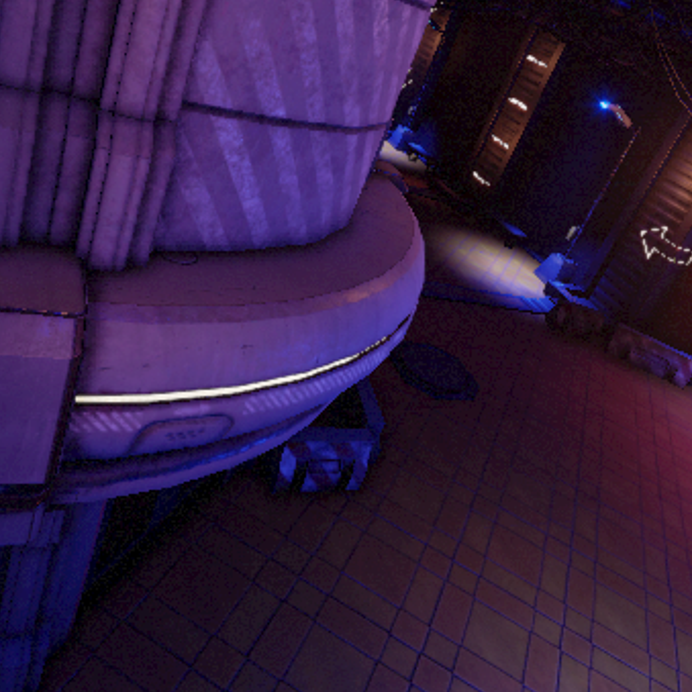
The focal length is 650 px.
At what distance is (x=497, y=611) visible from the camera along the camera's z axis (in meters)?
9.31

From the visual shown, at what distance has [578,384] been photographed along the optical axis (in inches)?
649

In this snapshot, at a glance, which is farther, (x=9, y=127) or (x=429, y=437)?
(x=429, y=437)

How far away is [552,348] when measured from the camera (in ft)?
58.6

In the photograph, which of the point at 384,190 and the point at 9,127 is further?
the point at 384,190

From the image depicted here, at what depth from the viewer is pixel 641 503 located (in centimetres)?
1295

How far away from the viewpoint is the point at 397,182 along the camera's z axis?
324 inches

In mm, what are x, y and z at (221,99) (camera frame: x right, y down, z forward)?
(-764, -1537, 3972)

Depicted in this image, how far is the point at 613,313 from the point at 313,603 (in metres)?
16.2

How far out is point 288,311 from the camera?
4.43 meters

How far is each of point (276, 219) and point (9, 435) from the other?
2363 mm

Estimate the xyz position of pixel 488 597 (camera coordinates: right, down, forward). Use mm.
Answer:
(2051, 3535, 9474)

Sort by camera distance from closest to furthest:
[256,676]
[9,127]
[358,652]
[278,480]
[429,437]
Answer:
[9,127] < [256,676] < [358,652] < [278,480] < [429,437]

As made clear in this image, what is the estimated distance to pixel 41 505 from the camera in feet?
13.7

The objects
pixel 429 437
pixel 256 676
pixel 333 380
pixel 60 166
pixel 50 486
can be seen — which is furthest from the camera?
pixel 429 437

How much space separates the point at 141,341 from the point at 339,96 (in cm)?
227

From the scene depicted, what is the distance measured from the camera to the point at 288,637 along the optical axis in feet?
25.8

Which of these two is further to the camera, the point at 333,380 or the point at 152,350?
the point at 333,380

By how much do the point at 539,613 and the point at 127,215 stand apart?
27.6ft

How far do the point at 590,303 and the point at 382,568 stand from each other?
50.9ft

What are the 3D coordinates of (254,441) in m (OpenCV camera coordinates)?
(-0.74, 0.76, 5.43)

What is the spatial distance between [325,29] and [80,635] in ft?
20.9

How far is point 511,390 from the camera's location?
48.9 ft
